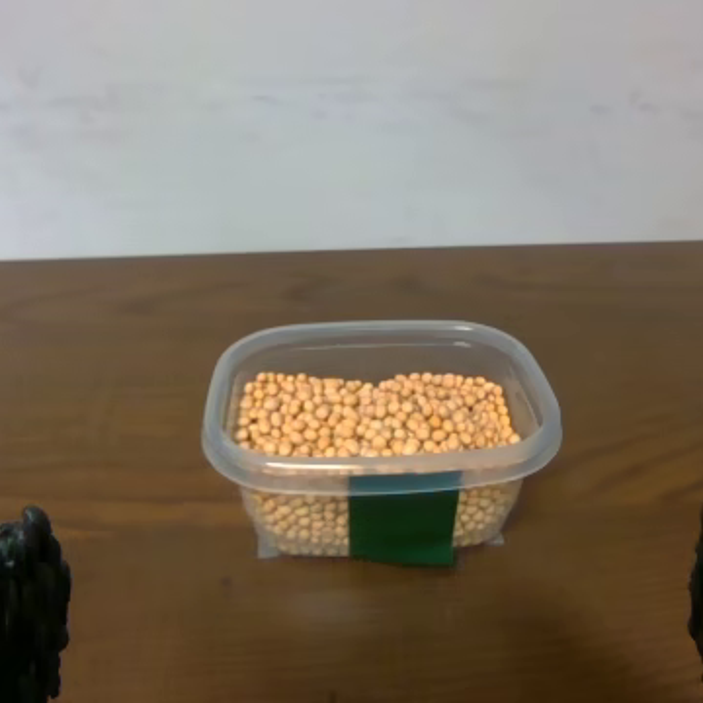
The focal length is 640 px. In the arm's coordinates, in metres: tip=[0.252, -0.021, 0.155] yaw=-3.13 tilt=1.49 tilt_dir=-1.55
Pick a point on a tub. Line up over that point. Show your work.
Tub: pixel (381, 512)
Where the gripper would land: below the picture
Error right in the picture ≈ 0.004 m
Error up in the picture ≈ 0.136 m
Picture right, in the arm's axes = (cos(yaw), sin(yaw)) = (cos(-3.13), sin(-3.13)) = (-1.000, -0.012)
Picture up, in the arm's axes = (-sin(yaw), cos(yaw)) = (0.012, -1.000)
Move = error right · picture right + error up · picture up = 0.004 · (-1.000, -0.012) + 0.136 · (0.012, -1.000) = (-0.002, -0.136) m
New position = tip + move = (0.252, -0.021) + (-0.002, -0.136) = (0.250, -0.157) m
Distance to move = √((-0.002)² + (-0.136)²) = 0.136 m
Lined up already (within 0.02 m)? 0.136 ≥ 0.02, so no
